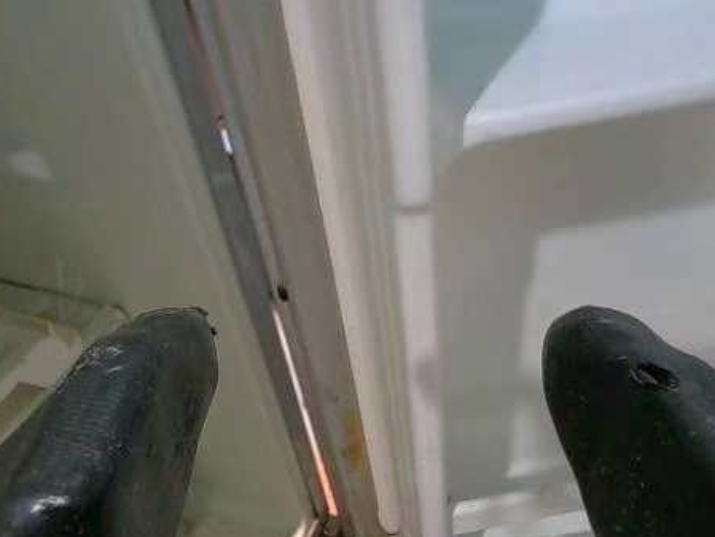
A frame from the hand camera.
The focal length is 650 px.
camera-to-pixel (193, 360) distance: 8.7cm
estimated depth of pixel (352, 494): 45.7cm
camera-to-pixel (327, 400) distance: 38.2cm
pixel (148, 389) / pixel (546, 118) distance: 15.2cm
